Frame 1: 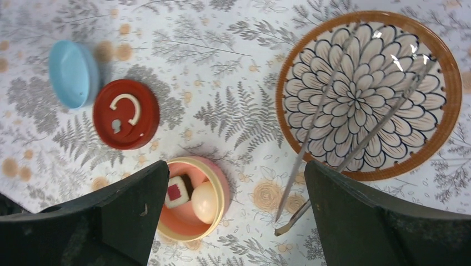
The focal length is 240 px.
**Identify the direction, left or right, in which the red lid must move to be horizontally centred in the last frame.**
right

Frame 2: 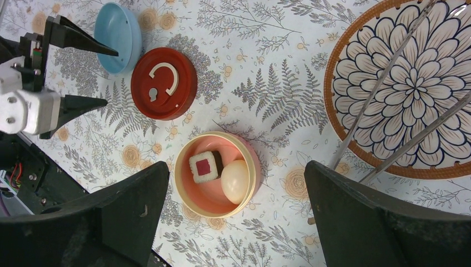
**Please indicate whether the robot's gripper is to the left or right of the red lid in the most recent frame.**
right

